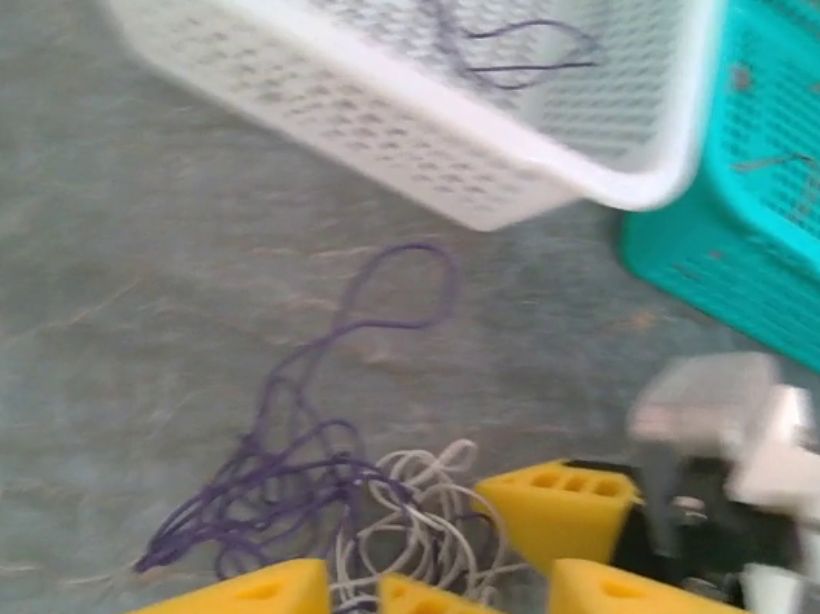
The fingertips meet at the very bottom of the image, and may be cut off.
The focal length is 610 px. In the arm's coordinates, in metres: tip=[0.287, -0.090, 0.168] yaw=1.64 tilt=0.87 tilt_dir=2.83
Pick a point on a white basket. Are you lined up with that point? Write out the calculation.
White basket: pixel (342, 71)
Where the gripper would land if lowered vertically: (276, 582)
Offset right in the picture ~ -0.007 m (measured parallel to the ground, though from here the point appears right of the landing spot)
Offset up in the picture ~ 0.151 m
Picture right, in the arm's axes = (cos(yaw), sin(yaw)) = (cos(1.64), sin(1.64)) = (-0.069, 0.998)
Picture up, in the arm's axes = (-sin(yaw), cos(yaw)) = (-0.998, -0.069)
Move = offset right * picture right + offset up * picture up = -0.007 * (-0.069, 0.998) + 0.151 * (-0.998, -0.069) = (-0.150, -0.017) m
Goal = tip + move = (0.287, -0.090) + (-0.150, -0.017) = (0.137, -0.107) m
Length of the move = sqrt((-0.150)**2 + (-0.017)**2) = 0.151 m
Lined up (within 0.02 m)? 0.151 >= 0.02, so no
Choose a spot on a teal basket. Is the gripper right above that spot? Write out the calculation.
Teal basket: pixel (803, 249)
Where the gripper would land if lowered vertically: (276, 582)
Offset right in the picture ~ 0.181 m
Offset up in the picture ~ 0.123 m
Picture right, in the arm's axes = (cos(yaw), sin(yaw)) = (cos(1.64), sin(1.64)) = (-0.069, 0.998)
Picture up, in the arm's axes = (-sin(yaw), cos(yaw)) = (-0.998, -0.069)
Move = offset right * picture right + offset up * picture up = 0.181 * (-0.069, 0.998) + 0.123 * (-0.998, -0.069) = (-0.135, 0.172) m
Goal = tip + move = (0.287, -0.090) + (-0.135, 0.172) = (0.152, 0.082) m
Length of the move = sqrt((-0.135)**2 + 0.172**2) = 0.219 m
Lined up (within 0.02 m)? 0.219 >= 0.02, so no
